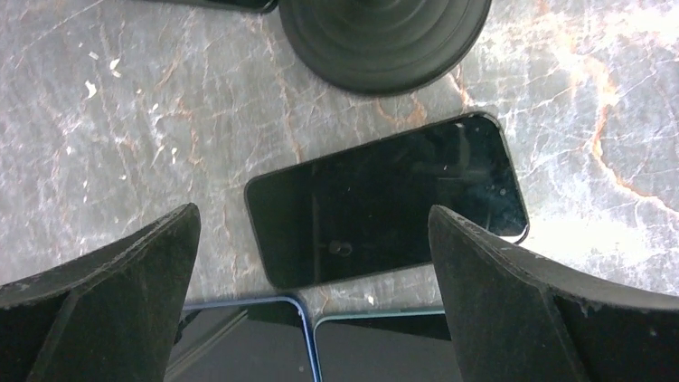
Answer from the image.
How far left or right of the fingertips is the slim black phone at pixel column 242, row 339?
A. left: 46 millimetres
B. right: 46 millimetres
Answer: A.
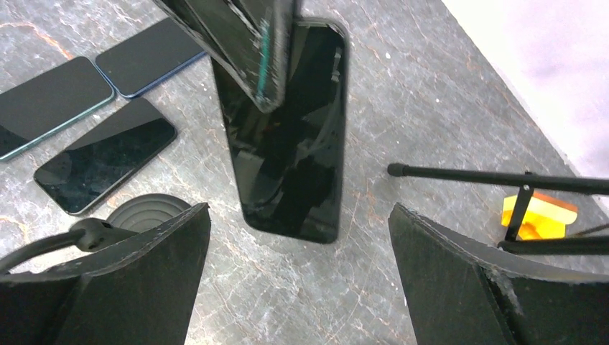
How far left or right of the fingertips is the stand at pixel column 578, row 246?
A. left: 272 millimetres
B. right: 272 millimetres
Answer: B.
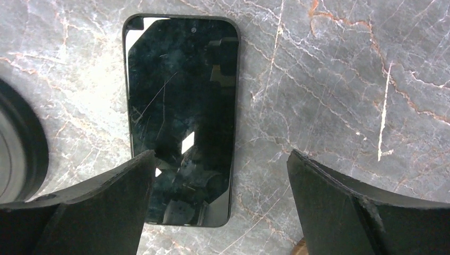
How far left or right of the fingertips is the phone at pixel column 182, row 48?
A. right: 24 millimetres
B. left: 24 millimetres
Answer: B.
